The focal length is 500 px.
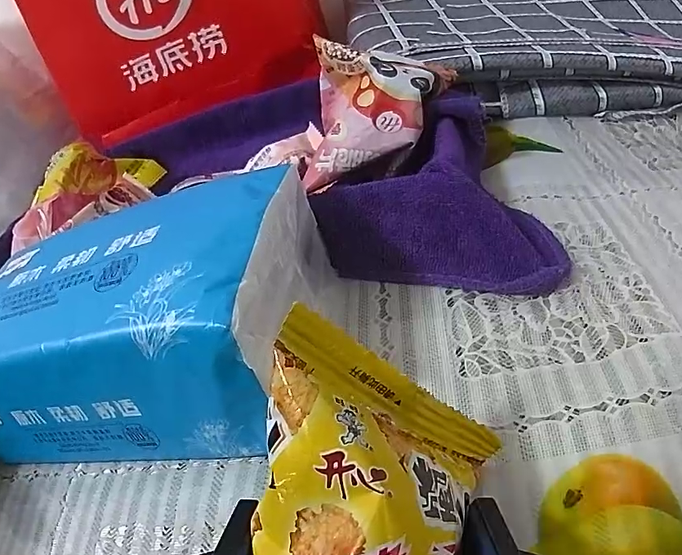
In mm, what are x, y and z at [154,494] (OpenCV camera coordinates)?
(-63, 69, 148)

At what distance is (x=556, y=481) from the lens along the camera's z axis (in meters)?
0.115

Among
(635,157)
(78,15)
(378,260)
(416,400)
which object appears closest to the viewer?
(416,400)

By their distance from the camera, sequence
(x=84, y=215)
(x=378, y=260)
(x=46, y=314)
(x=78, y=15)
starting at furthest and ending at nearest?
1. (x=78, y=15)
2. (x=84, y=215)
3. (x=378, y=260)
4. (x=46, y=314)

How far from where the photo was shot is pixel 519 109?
0.953 feet

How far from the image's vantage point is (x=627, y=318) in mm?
153

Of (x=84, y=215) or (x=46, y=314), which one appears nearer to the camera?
(x=46, y=314)

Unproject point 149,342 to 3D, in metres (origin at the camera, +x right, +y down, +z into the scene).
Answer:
(-0.050, 0.015, 0.125)

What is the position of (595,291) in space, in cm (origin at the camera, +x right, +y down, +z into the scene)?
(9.2, 0.2, 16.7)

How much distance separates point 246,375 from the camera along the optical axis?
0.126 meters

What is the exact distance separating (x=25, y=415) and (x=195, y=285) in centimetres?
9.3

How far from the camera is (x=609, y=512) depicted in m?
0.103

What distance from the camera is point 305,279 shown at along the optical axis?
173mm

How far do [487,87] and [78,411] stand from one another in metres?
0.273

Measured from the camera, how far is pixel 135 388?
0.446ft

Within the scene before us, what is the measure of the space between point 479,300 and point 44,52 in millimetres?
418

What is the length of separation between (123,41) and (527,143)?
32.1 centimetres

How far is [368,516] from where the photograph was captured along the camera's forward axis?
82 millimetres

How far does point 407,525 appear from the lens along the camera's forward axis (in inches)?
3.30

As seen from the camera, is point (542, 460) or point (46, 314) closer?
point (542, 460)

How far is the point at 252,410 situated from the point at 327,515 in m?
0.056

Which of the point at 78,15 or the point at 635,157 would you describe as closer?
the point at 635,157

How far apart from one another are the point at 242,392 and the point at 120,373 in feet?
0.123
